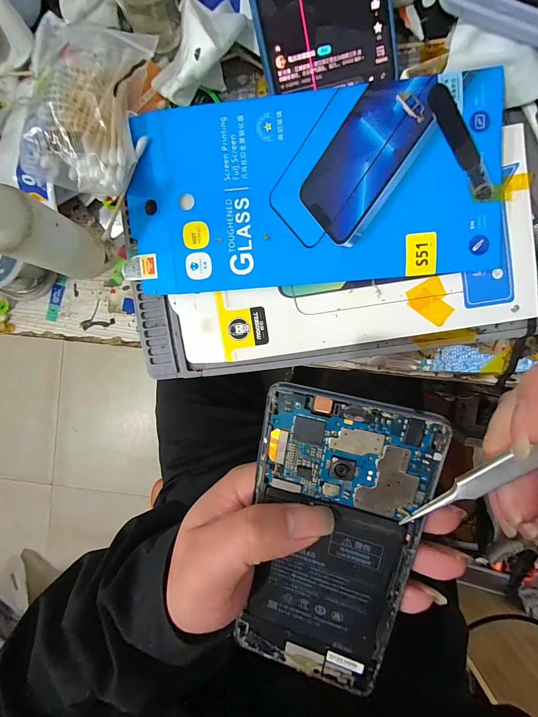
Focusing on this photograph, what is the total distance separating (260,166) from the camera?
185 millimetres

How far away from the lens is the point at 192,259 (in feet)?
0.629

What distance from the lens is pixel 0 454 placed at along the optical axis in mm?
1005

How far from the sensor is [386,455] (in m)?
0.125

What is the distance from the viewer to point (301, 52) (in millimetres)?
180

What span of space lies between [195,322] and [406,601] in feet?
0.624

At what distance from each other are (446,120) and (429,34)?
0.071 metres

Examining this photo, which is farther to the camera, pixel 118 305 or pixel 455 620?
pixel 455 620

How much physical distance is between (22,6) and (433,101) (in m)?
0.259

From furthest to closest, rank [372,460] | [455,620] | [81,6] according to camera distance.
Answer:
[455,620] → [81,6] → [372,460]

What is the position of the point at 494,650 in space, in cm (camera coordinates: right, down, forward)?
(39.6, 51.3, 51.5)

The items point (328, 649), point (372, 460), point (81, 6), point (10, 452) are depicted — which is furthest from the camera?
point (10, 452)

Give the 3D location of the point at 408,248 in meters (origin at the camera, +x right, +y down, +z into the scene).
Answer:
(0.087, -0.069, 0.183)

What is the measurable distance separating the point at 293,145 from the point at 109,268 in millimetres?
152

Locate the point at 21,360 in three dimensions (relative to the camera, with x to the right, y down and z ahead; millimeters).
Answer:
(-797, 7, 945)

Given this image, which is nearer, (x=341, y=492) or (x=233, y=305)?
(x=341, y=492)

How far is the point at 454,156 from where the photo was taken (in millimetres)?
176

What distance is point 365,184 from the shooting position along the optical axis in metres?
0.182

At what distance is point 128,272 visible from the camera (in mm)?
203

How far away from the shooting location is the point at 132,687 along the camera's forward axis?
0.512 ft

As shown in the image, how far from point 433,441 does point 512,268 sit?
141 millimetres

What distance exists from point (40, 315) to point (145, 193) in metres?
0.119

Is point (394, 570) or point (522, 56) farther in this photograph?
point (522, 56)
